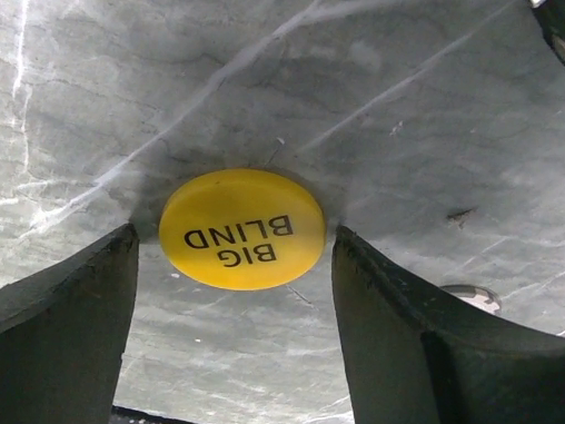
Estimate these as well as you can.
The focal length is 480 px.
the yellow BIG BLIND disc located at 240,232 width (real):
4.9 cm
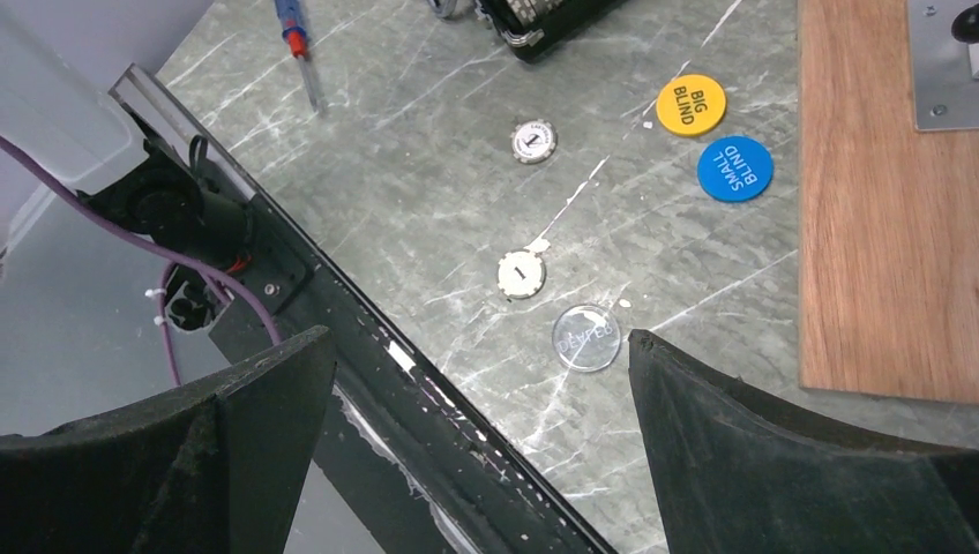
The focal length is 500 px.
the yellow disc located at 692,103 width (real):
5.1 cm
